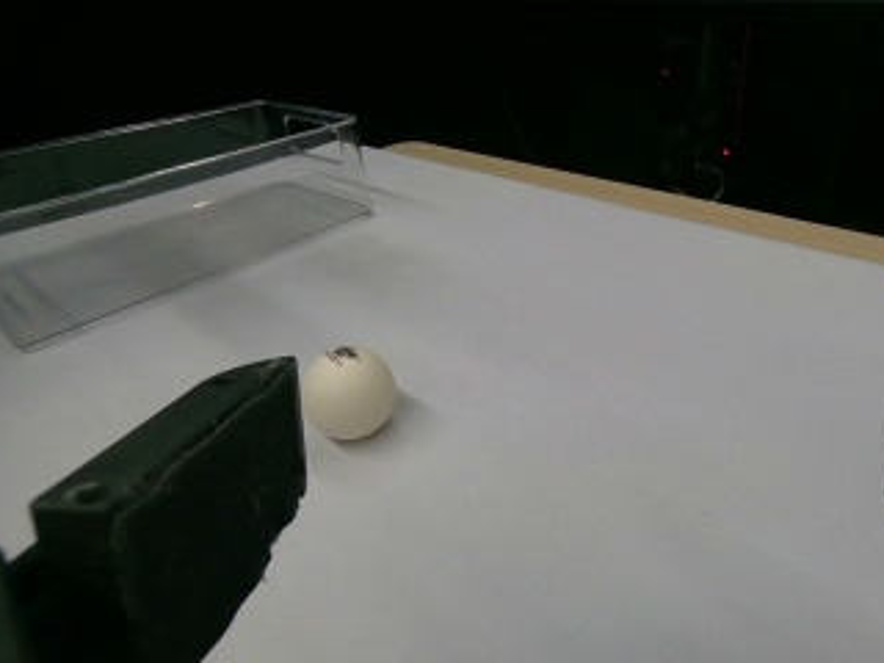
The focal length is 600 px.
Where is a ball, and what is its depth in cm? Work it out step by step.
Location: (352, 396)
Edge pixels: (350, 346), (350, 440)
Size in the image = 440 − 346 = 94 px
Real size ≈ 3.9 cm
Depth = focal length × real size / size in the image = 600 × 3.9 / 94 = 24.9 cm
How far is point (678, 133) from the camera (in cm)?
167.3
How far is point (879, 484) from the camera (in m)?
0.232
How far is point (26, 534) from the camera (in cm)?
23.1
